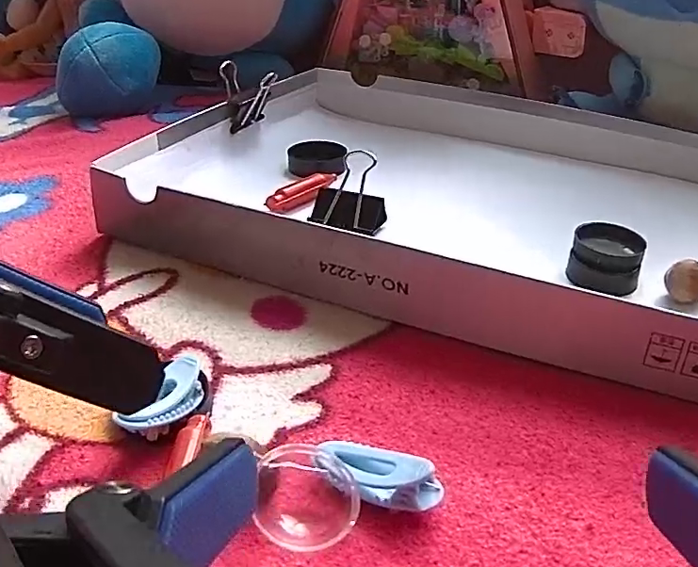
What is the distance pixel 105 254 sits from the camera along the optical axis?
317mm

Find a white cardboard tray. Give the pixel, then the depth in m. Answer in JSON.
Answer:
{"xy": [430, 283], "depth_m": 0.254}

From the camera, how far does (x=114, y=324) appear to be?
265 millimetres

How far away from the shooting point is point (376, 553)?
0.180 m

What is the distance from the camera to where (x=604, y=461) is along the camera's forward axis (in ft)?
0.675

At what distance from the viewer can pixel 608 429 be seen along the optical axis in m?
0.219

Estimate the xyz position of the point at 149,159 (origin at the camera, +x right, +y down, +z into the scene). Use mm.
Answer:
(-105, -63, 353)

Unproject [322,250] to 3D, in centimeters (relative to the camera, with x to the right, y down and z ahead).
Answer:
(-1.0, -1.3, 26.9)

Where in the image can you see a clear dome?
[305, 510]

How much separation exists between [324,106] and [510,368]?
0.302 m

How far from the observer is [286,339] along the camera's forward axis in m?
0.262

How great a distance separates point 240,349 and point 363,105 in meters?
0.274

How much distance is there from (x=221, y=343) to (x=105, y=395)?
9.8 cm

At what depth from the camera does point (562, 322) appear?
23.6cm

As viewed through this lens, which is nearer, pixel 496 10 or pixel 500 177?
pixel 500 177

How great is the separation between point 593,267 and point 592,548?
14.3 cm

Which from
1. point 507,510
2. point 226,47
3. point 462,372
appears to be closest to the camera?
point 507,510

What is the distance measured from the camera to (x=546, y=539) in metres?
0.182

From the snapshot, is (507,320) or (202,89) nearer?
(507,320)
